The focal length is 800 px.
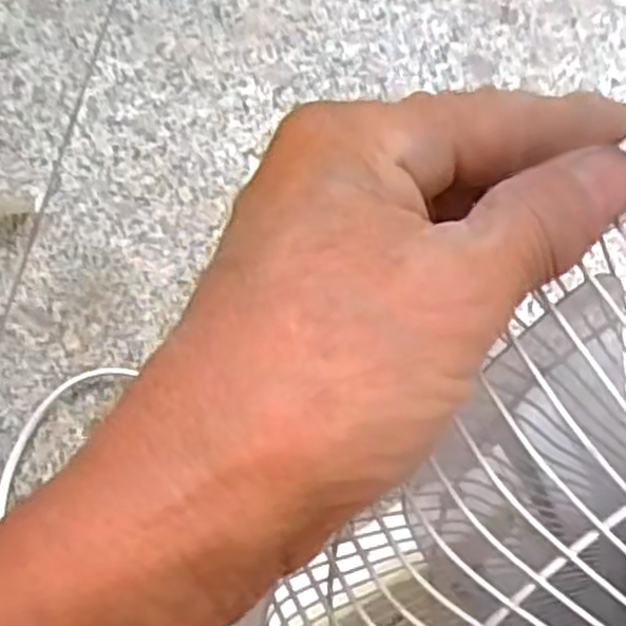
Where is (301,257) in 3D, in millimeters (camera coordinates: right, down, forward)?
(-2, -9, 140)

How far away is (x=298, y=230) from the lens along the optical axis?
142mm

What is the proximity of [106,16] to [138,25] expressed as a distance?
0.080 ft

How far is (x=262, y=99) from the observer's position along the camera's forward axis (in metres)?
0.550

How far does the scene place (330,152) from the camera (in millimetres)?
152

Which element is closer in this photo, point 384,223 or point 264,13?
point 384,223

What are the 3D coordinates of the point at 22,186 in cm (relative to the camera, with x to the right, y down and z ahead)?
(-19.4, -8.3, 56.5)

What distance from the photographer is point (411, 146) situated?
15.9 centimetres

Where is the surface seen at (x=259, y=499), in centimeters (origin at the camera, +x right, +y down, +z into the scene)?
(-0.9, 3.2, 13.3)

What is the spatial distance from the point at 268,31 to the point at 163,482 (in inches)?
18.87

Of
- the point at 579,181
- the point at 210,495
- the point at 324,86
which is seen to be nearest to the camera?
the point at 210,495

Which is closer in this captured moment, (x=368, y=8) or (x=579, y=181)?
(x=579, y=181)

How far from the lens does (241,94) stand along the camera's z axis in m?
0.553

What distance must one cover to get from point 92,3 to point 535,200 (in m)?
0.503

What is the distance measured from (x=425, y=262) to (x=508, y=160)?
47mm

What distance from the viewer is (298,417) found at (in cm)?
13.2

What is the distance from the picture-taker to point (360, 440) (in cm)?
13.4

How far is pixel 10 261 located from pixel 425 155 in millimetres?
454

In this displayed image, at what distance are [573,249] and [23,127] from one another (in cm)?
49.2

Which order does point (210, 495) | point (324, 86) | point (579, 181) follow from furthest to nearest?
point (324, 86) → point (579, 181) → point (210, 495)

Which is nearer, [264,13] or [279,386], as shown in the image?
[279,386]

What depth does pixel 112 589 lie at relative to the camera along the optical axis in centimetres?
12.8

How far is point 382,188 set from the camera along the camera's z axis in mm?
150
